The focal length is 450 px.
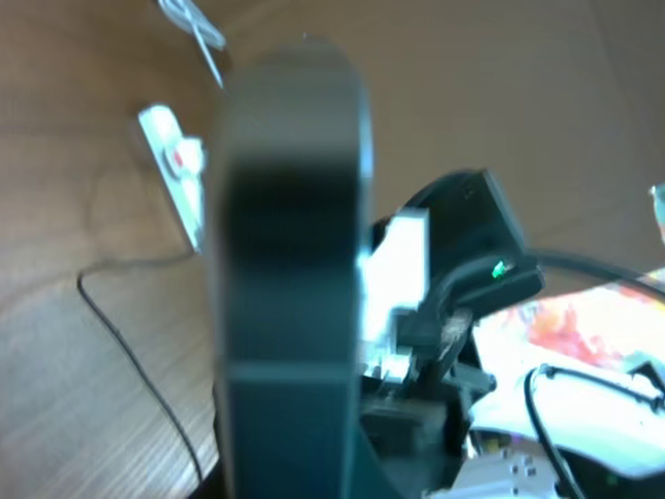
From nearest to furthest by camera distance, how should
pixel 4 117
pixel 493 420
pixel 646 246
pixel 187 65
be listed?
pixel 493 420, pixel 4 117, pixel 187 65, pixel 646 246

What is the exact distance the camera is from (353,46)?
879mm

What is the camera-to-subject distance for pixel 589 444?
326 millimetres

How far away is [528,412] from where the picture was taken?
293mm

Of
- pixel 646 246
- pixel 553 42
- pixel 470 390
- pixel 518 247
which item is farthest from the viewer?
pixel 646 246

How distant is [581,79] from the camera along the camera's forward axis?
839mm

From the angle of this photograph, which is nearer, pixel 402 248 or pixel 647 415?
pixel 402 248

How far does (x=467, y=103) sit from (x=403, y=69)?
0.138m

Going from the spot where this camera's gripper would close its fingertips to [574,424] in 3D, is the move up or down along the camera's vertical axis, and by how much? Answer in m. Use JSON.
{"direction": "down", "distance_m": 0.084}

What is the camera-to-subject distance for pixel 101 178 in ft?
1.563

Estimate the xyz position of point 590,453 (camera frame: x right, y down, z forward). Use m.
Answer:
(0.189, 0.150, 0.338)

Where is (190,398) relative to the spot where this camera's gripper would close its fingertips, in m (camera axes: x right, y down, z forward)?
(-0.154, 0.135, 0.404)

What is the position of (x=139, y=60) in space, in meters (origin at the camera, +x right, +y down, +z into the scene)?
(-0.273, -0.267, 0.616)

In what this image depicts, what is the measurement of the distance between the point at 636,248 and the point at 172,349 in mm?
870

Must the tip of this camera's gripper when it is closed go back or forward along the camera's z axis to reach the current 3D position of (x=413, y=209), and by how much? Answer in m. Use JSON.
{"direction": "forward", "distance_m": 0.139}

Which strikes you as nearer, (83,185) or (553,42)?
(83,185)

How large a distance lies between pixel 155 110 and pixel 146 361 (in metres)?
0.318

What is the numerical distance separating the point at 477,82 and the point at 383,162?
0.228 m

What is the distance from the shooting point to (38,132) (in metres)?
0.417

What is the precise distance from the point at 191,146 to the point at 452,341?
436mm

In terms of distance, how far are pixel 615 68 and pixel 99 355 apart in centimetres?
93.5

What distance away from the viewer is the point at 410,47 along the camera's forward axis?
2.839ft

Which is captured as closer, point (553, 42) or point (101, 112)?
point (101, 112)

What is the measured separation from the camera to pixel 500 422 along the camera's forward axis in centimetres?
29.7

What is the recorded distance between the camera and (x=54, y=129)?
17.18 inches

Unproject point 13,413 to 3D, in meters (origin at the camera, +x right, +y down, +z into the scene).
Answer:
(-0.239, 0.123, 0.318)

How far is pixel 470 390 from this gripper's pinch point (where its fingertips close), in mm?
197
